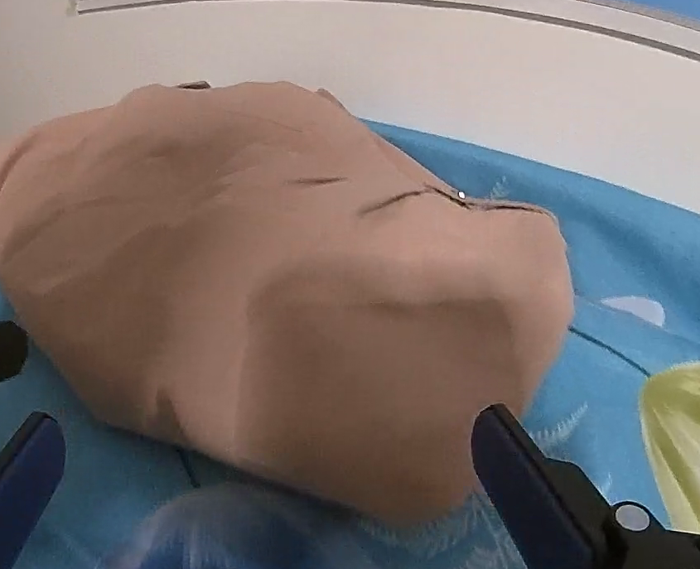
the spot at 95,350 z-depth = 20.0 cm
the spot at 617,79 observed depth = 24.1 cm
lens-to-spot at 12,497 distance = 7.2 cm
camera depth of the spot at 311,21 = 32.7 cm
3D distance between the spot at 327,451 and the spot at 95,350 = 10.9 cm
